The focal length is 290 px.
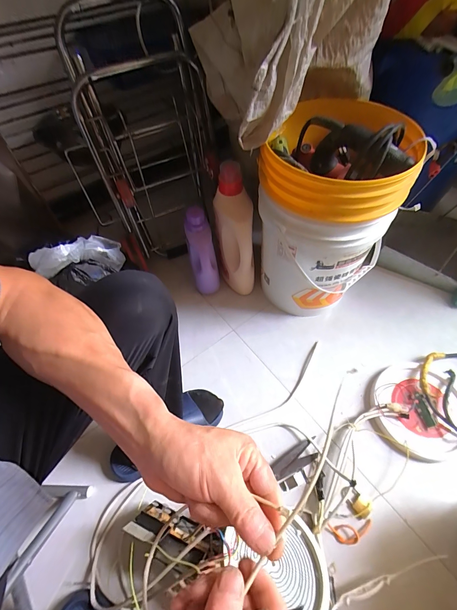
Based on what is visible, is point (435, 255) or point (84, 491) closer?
point (84, 491)

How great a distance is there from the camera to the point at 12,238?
0.84 meters

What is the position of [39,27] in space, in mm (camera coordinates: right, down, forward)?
(-355, -521, 551)

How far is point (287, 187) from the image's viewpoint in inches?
21.47

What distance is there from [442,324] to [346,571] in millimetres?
663

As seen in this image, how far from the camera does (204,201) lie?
0.94 metres

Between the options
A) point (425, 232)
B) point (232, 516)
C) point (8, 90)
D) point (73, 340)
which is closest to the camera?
point (232, 516)

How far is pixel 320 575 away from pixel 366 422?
310 millimetres

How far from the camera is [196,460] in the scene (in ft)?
0.77

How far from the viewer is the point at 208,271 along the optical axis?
2.813 ft

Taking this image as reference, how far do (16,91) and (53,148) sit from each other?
139 mm

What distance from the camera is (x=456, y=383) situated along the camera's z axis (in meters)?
0.76

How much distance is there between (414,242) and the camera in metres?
1.08

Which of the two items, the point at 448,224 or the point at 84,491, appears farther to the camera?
the point at 448,224

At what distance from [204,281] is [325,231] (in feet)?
1.37

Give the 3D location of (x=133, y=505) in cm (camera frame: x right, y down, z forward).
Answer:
(-20.8, 43.5, 63.9)

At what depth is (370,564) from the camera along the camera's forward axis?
0.56 m

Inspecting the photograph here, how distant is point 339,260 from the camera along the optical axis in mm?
656

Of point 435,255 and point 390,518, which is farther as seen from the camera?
point 435,255

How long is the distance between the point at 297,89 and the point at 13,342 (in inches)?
21.63

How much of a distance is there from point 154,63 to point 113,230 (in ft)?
1.40

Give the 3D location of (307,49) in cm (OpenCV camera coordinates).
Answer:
(12.1, -39.2, 45.0)

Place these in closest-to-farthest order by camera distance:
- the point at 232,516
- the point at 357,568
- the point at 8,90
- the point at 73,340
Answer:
the point at 232,516 < the point at 73,340 < the point at 357,568 < the point at 8,90
